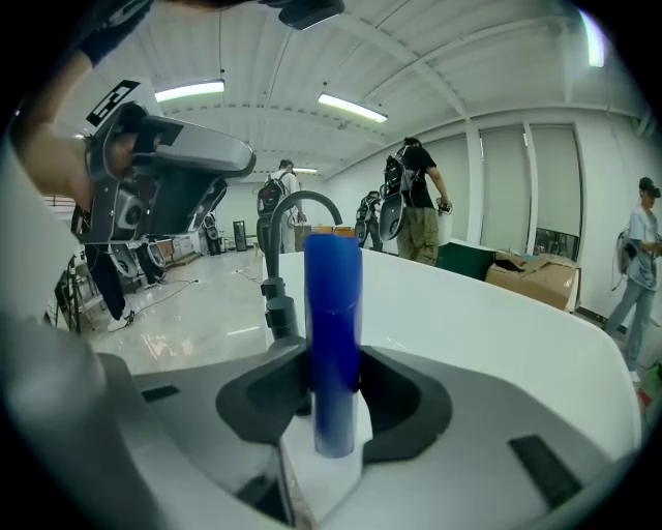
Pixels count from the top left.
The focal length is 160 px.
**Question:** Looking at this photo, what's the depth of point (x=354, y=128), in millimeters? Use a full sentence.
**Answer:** Seen from the camera, point (x=354, y=128) lies at a depth of 2660 millimeters.

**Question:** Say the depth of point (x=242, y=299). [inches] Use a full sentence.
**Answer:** Point (x=242, y=299) appears at a camera distance of 68.2 inches.

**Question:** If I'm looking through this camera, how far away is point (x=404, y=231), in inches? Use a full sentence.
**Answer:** The range from the camera to point (x=404, y=231) is 57.2 inches.

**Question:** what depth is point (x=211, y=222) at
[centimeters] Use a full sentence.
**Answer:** In camera coordinates, point (x=211, y=222) has a depth of 433.0 centimeters.

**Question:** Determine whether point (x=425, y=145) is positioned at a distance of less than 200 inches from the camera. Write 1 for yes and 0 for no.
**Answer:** 1

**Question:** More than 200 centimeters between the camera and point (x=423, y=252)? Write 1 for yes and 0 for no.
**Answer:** 0

